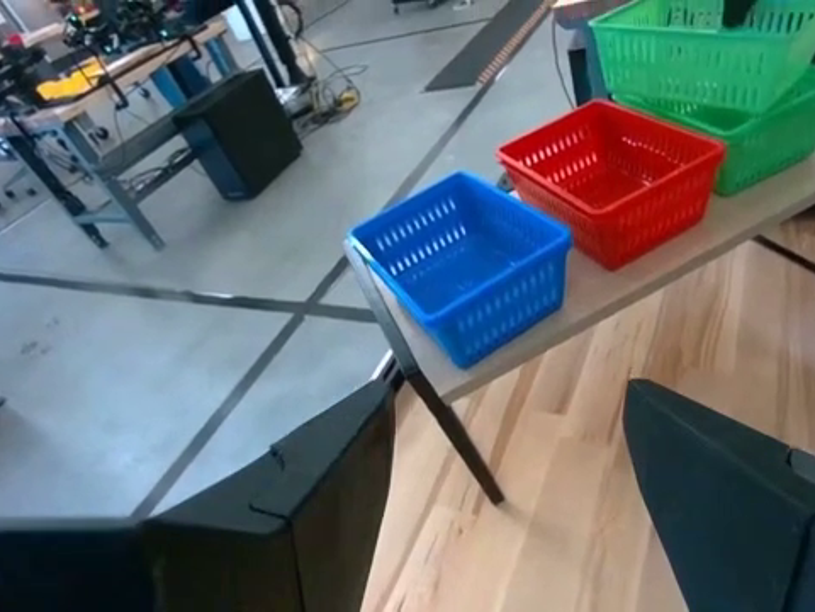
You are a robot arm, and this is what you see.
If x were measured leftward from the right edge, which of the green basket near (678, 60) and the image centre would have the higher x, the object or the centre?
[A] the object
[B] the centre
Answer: B
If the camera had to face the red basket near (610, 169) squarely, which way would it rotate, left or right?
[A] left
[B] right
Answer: B
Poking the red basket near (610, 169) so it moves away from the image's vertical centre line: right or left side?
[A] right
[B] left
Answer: B
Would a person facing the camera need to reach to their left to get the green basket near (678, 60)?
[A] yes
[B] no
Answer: A
